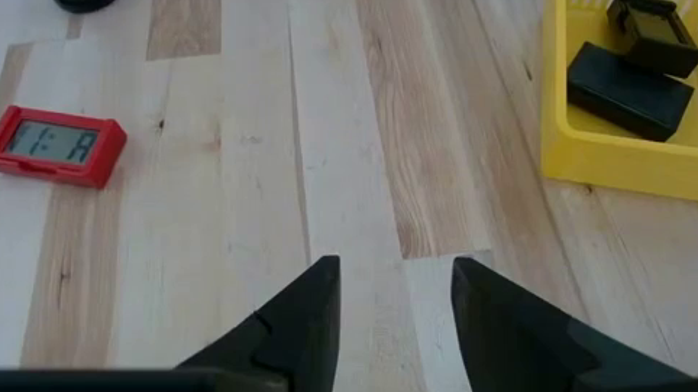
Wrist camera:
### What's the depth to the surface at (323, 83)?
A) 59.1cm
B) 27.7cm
B

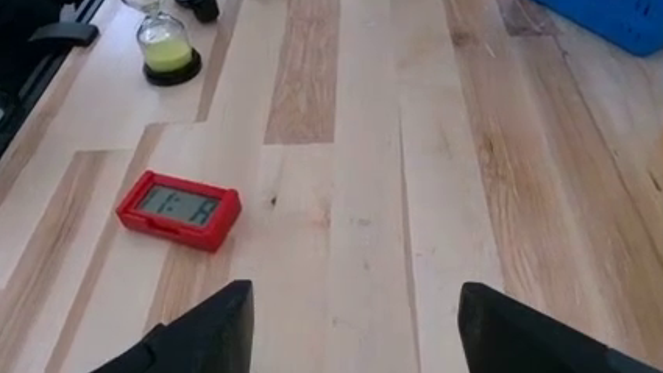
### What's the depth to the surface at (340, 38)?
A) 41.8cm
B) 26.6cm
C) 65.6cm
A

